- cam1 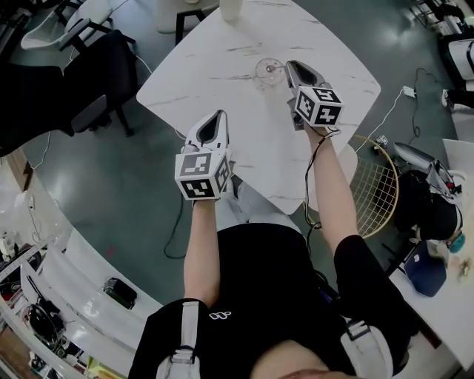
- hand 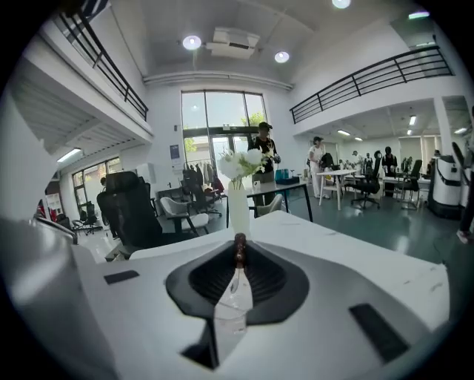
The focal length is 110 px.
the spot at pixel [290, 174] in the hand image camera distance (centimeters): 426
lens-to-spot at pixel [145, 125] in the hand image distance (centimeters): 240
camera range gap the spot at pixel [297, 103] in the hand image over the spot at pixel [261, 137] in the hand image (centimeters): 222
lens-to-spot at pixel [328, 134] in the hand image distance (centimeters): 420
